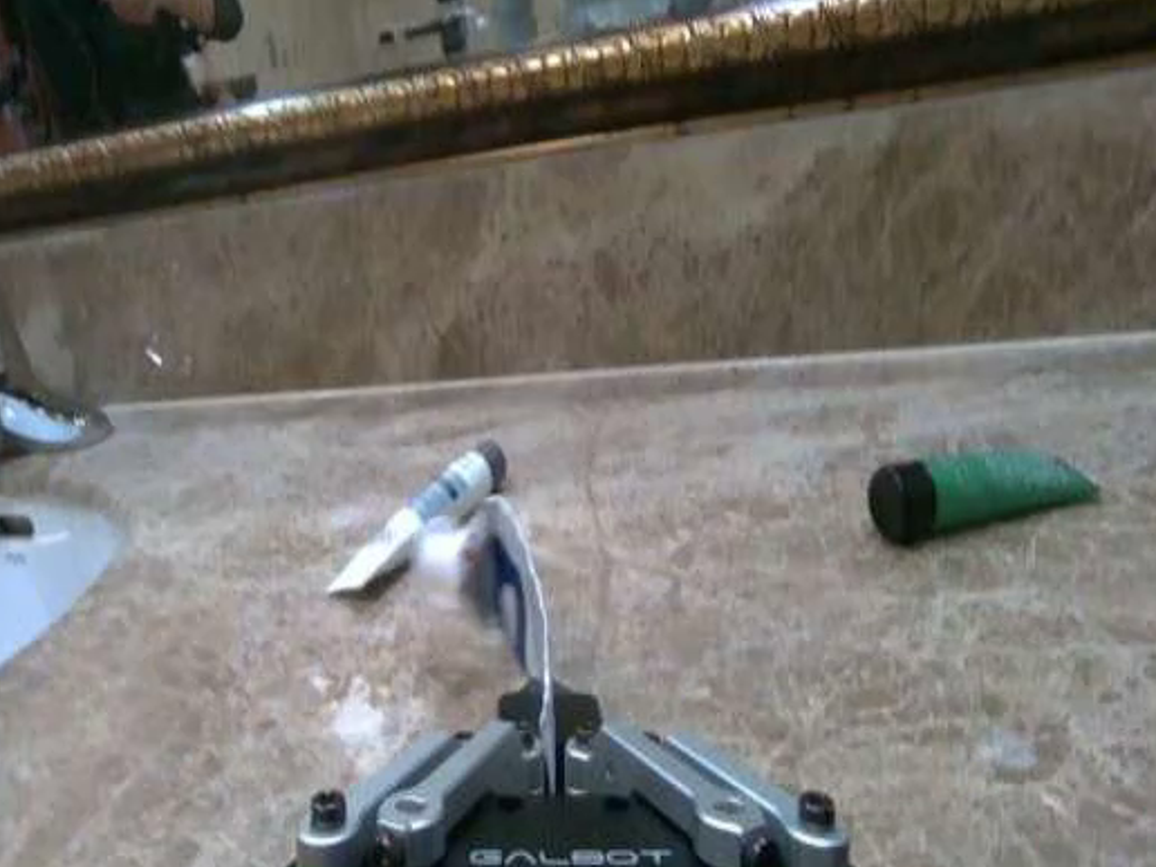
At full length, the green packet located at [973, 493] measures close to 9.3 cm.
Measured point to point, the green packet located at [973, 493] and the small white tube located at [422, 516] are 25.3 cm apart.
